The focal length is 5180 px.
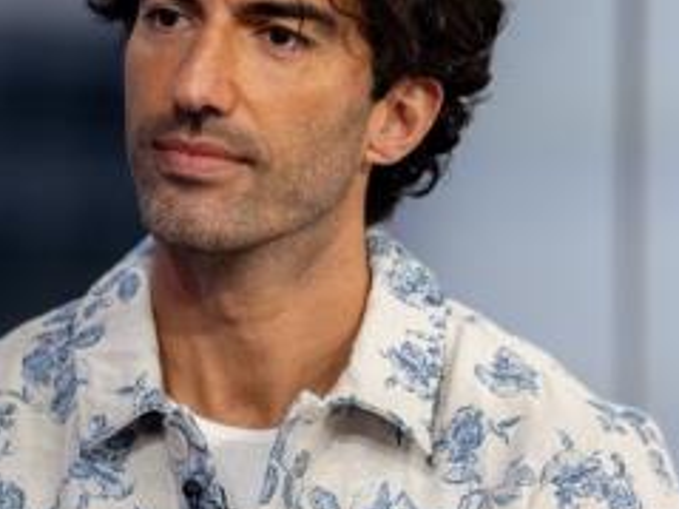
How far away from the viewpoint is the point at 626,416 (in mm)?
4188

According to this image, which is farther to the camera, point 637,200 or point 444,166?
point 637,200

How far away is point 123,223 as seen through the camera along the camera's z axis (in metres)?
7.50

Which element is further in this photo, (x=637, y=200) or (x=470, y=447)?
(x=637, y=200)

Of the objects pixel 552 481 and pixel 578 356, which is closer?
pixel 552 481

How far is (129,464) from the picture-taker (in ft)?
13.5

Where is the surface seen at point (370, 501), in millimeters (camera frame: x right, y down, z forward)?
(24, 193, 4042)

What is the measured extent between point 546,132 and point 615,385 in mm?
400

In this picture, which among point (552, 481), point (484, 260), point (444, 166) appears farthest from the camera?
point (484, 260)

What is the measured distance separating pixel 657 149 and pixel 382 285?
331 centimetres

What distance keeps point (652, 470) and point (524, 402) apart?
115mm

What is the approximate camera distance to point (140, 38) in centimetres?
415

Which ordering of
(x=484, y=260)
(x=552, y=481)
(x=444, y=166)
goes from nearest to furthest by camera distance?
(x=552, y=481)
(x=444, y=166)
(x=484, y=260)

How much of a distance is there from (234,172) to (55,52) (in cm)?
343

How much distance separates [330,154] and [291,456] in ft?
0.83

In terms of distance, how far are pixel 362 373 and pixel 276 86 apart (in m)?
0.24

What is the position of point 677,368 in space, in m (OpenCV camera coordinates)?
(0.48, 0.16, 7.36)

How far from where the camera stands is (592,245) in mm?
7726

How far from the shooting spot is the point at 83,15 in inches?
293

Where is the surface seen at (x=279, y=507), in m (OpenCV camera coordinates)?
(-0.05, 0.20, 4.00)

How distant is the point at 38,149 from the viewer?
749 centimetres

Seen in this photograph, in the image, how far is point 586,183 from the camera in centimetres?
775

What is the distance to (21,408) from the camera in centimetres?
422
